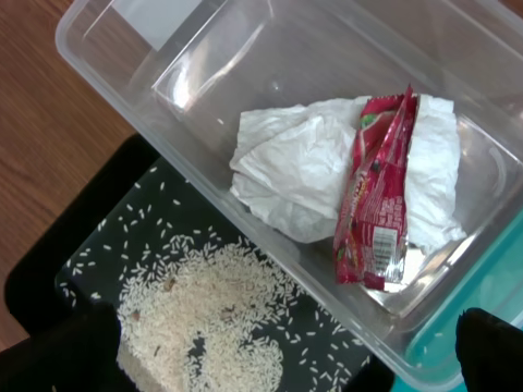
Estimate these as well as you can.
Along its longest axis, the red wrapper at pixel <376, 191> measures 13.1cm.
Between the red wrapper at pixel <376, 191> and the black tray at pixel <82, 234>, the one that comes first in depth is the red wrapper.
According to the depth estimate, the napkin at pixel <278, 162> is 23.5cm from the camera.
